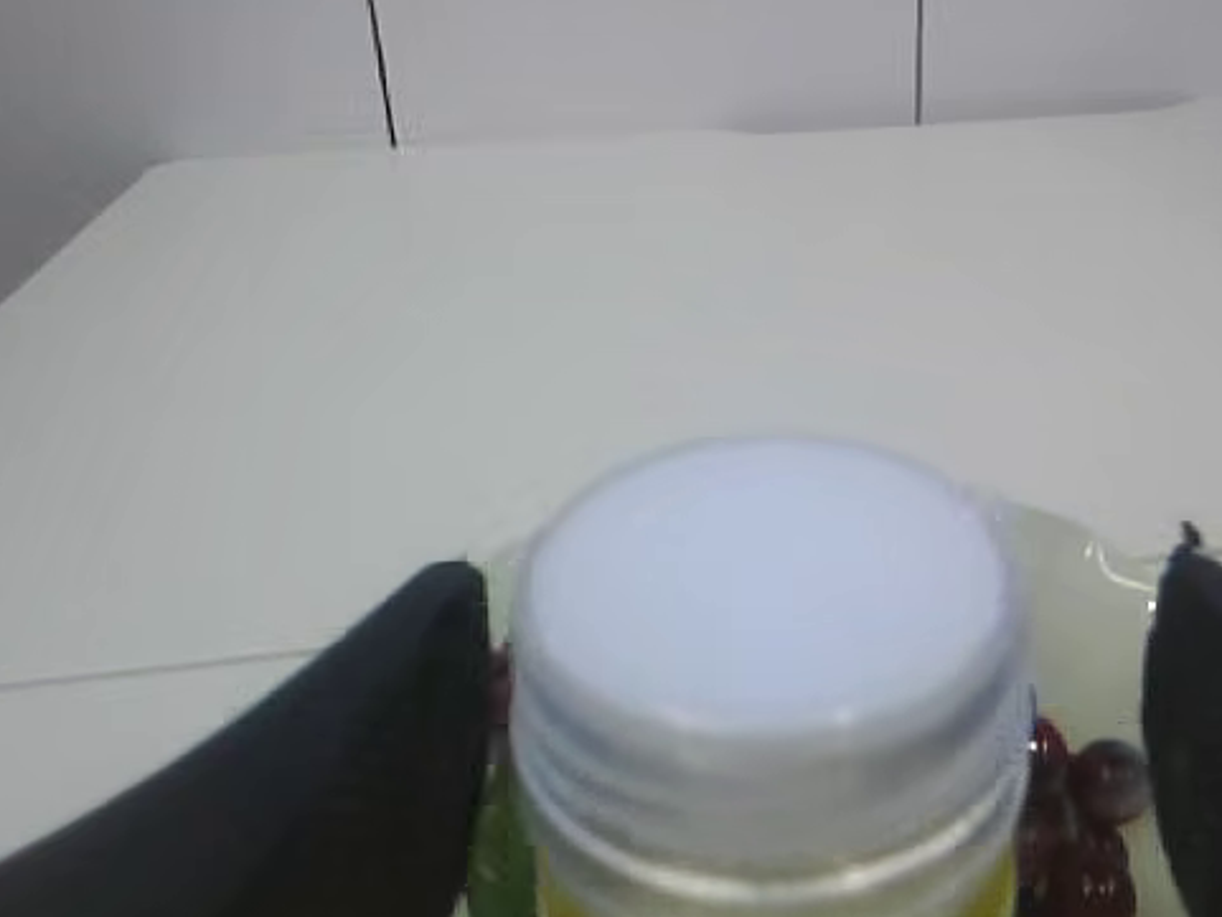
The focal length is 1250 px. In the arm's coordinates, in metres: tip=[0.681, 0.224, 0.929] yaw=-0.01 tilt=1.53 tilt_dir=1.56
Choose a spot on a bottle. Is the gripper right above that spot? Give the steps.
Bottle: at (773, 699)
Spot straight below the gripper: (818, 644)
Gap right in the picture ≈ -0.004 m
Gap up in the picture ≈ -0.030 m
Picture right, in the arm's axes = (cos(yaw), sin(yaw)) = (cos(-0.01), sin(-0.01)) = (1.000, -0.010)
Picture up, in the arm's axes = (-sin(yaw), cos(yaw)) = (0.010, 1.000)
Move = gap right × picture right + gap up × picture up = -0.004 × (1.000, -0.010) + (-0.030) × (0.010, 1.000) = (-0.004, -0.030) m
New position = tip + move = (0.681, 0.224) + (-0.004, -0.030) = (0.677, 0.194) m
Length of the move = √((-0.004)² + (-0.030)²) = 0.030 m
Lined up (within 0.02 m)? 0.030 ≥ 0.02, so no
